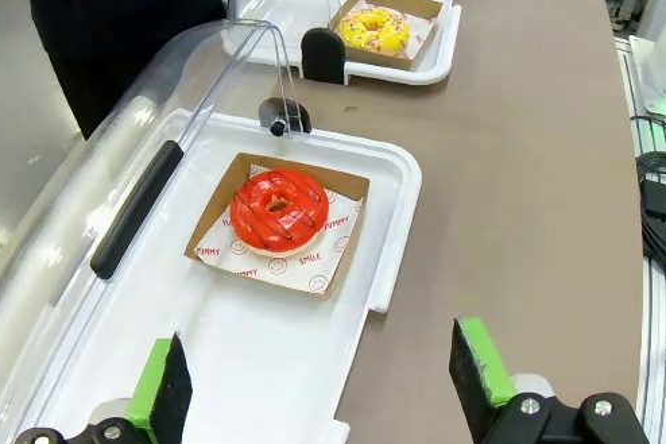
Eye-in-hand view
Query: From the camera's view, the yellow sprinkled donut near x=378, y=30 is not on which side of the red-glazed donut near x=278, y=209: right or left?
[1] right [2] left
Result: [2] left
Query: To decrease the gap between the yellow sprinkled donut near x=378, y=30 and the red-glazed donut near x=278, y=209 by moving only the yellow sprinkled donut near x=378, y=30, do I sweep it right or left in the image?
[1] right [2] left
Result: [2] left
